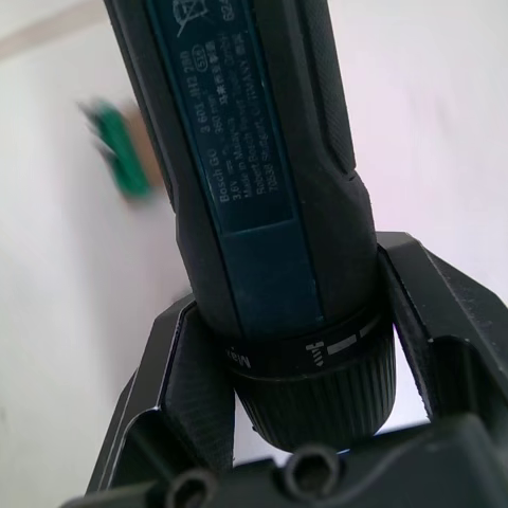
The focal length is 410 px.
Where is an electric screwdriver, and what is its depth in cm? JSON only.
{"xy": [237, 84], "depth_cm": 5.8}
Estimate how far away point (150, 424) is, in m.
0.061
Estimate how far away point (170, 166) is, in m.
0.064
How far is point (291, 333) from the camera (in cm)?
6.9
